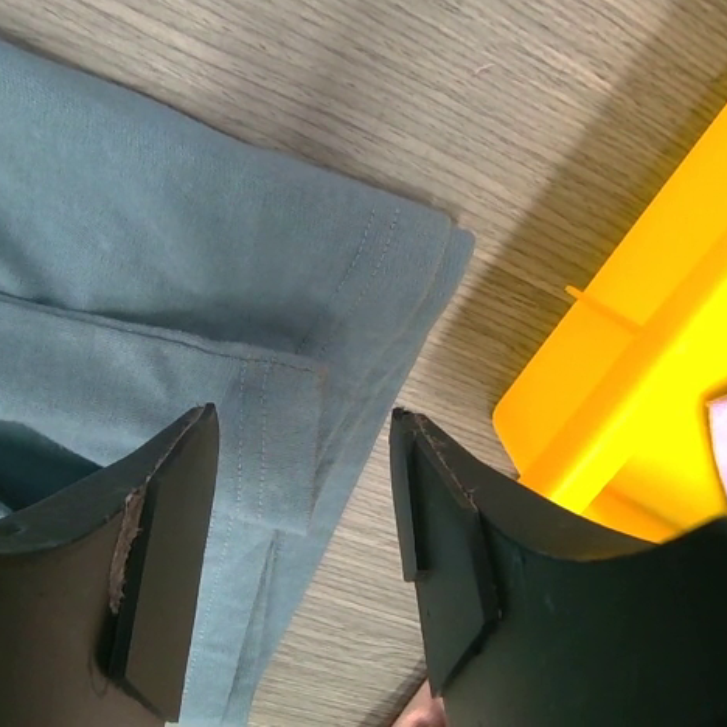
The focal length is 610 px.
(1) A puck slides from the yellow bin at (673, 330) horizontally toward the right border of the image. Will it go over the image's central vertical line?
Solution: no
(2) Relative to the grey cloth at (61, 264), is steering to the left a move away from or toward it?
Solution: toward
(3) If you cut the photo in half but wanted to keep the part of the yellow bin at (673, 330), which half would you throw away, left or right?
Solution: left
